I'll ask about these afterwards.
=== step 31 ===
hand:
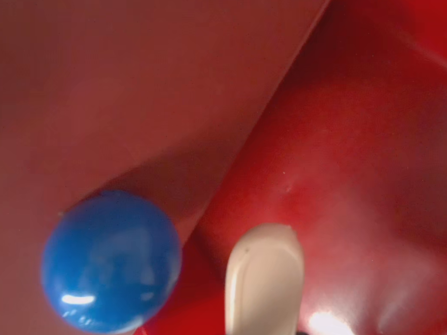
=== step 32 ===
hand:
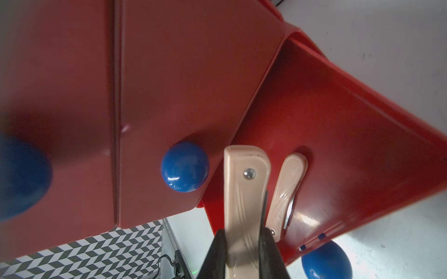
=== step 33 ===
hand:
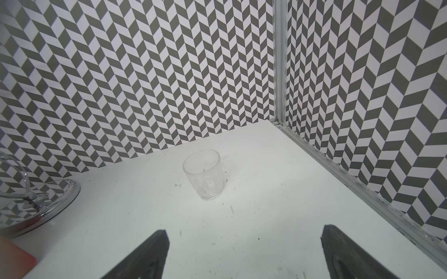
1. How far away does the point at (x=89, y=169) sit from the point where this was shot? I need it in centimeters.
Roughly 52.9 centimeters.
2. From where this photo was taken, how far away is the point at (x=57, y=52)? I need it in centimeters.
Roughly 38.7 centimeters.
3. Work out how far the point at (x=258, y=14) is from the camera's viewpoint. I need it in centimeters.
Roughly 47.3 centimeters.
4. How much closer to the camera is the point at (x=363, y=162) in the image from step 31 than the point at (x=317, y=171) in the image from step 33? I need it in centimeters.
24.2 centimeters.
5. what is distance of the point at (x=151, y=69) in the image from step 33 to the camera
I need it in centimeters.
Roughly 45.9 centimeters.
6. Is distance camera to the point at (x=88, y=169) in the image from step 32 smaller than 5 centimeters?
No.
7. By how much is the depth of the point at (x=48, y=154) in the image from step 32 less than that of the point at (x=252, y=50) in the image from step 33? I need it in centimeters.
44.2 centimeters.
